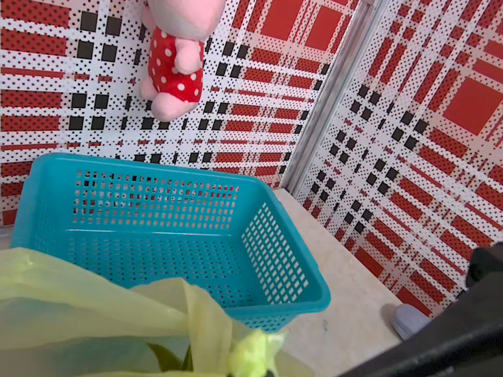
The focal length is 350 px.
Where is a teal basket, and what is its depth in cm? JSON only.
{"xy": [142, 222], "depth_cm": 56.0}
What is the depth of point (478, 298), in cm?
12.0
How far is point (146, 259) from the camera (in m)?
0.524
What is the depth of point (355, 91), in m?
0.750
